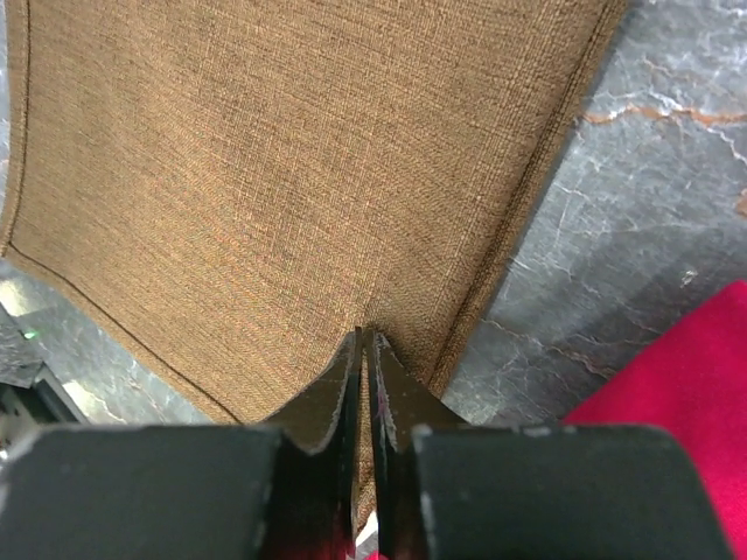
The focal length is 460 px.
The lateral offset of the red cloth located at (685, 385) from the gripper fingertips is 6.8 cm to the right.
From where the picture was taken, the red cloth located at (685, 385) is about 9.5 cm away.
